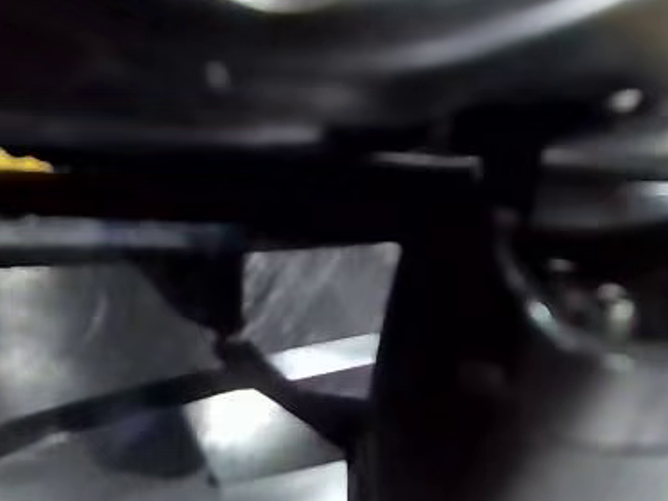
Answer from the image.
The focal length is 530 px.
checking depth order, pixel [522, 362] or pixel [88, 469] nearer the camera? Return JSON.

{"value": "pixel [522, 362]"}

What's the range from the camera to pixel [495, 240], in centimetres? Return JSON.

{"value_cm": 5.2}

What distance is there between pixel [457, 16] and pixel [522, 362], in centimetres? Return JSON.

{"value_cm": 2.9}

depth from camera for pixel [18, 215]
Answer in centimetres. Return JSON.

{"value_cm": 5.6}

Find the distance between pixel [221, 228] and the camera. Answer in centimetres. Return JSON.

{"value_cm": 6.4}

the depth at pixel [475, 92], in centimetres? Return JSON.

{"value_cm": 5.1}

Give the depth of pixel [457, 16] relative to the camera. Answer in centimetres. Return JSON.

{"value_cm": 4.6}

